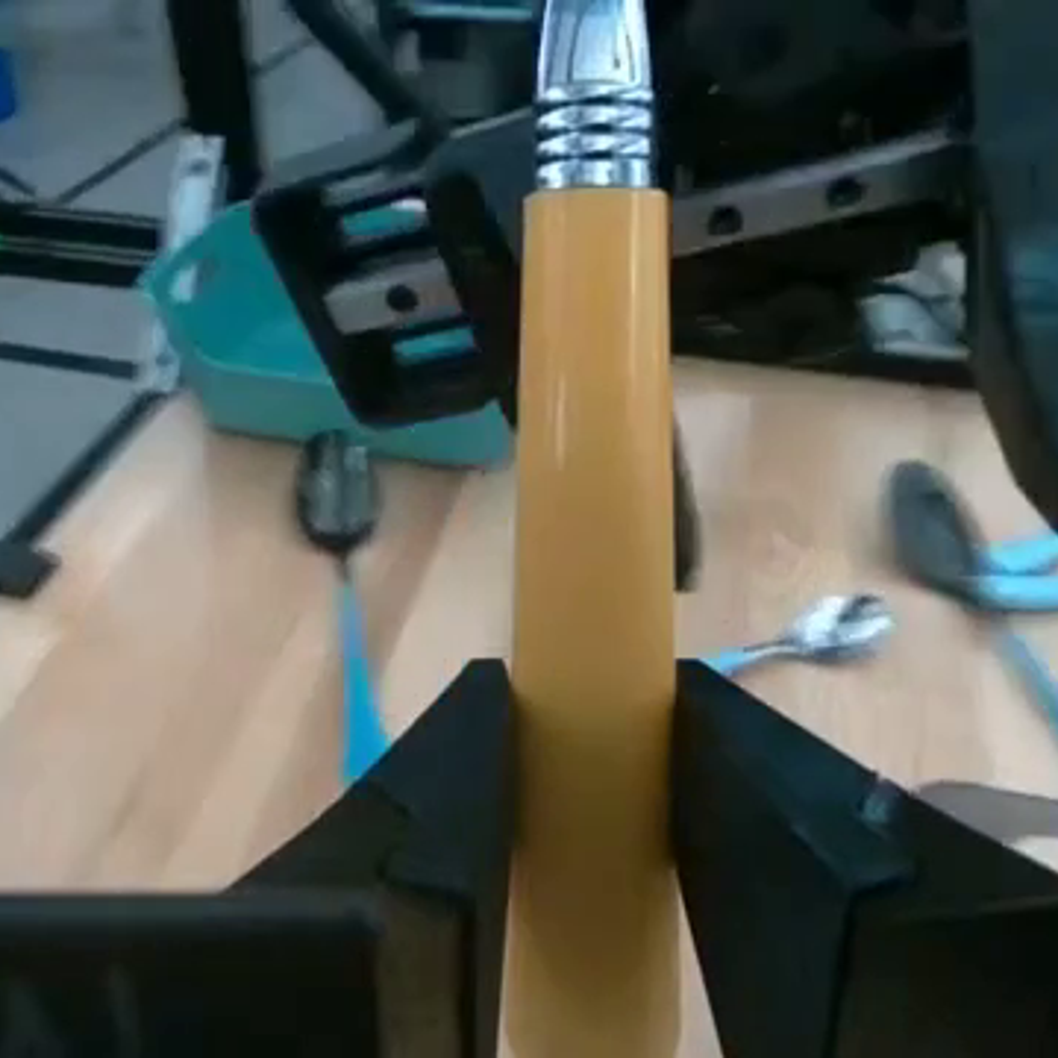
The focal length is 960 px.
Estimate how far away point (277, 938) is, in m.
0.035
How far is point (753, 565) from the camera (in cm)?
43.0
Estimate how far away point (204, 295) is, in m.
0.516
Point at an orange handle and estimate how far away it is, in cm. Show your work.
Pixel: (592, 627)
Endpoints: (515, 623), (671, 623)
Size in pixels = 671 − 515 = 156 px
Actual size ≈ 1.5 cm
Depth = focal length × actual size / size in pixels = 960 × 1.5 / 156 = 9.2 cm
